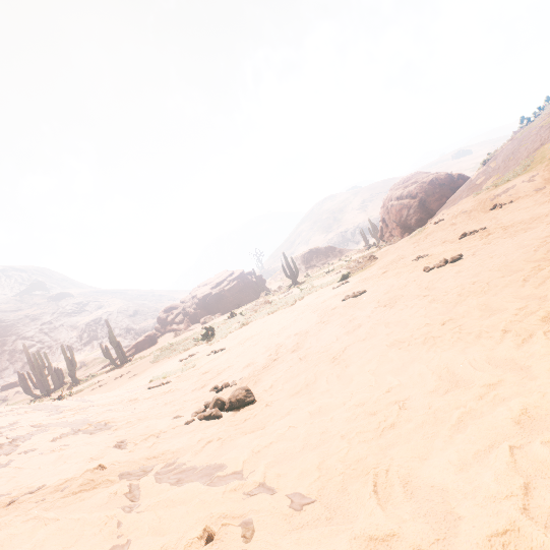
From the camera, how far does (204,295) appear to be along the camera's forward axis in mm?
36543

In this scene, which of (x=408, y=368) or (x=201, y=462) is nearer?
(x=201, y=462)

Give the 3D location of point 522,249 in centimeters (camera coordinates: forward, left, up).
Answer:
(513, -391, 41)

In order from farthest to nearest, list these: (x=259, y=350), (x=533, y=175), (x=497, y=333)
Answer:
1. (x=533, y=175)
2. (x=259, y=350)
3. (x=497, y=333)

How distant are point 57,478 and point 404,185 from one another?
28.3 m

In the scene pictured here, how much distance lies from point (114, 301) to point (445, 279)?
83145 mm

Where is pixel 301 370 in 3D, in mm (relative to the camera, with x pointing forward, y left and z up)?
(4098, -328, -1179)

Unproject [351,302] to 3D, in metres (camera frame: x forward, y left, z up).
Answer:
(7.35, -1.71, -0.61)

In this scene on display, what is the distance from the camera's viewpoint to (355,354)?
384 centimetres

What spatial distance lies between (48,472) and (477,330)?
139 inches

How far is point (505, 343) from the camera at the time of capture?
98.8 inches

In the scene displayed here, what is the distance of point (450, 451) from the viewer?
1.54m

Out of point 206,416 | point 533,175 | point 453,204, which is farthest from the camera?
point 453,204

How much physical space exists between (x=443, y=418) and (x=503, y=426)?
336 millimetres

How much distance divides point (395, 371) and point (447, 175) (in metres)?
22.6

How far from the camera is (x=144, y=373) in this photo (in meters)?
12.3

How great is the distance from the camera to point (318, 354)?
14.6 ft

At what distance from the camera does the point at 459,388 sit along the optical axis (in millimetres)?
2196

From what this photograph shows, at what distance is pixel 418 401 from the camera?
2.21 meters

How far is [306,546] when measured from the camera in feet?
3.61

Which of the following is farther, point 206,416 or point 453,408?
point 206,416

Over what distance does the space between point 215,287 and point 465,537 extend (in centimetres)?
3871
